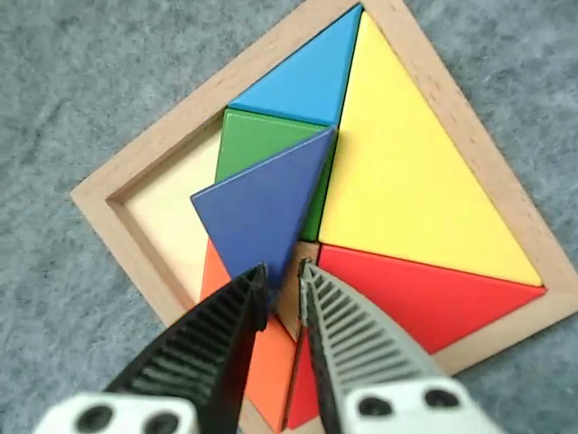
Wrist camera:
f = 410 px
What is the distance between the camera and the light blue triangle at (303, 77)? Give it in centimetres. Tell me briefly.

Along the camera's viewing axis, the light blue triangle at (303, 77) is 12.0 centimetres out.

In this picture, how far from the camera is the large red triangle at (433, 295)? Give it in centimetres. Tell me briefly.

The estimated depth of the large red triangle at (433, 295) from the camera is 12.6 centimetres.

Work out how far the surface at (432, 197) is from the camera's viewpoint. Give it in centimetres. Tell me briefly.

The surface at (432, 197) is at a depth of 12.1 centimetres.

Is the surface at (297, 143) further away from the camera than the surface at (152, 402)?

yes

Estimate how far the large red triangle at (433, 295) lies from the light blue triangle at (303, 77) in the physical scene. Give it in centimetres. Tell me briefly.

The light blue triangle at (303, 77) and the large red triangle at (433, 295) are 7.7 centimetres apart.

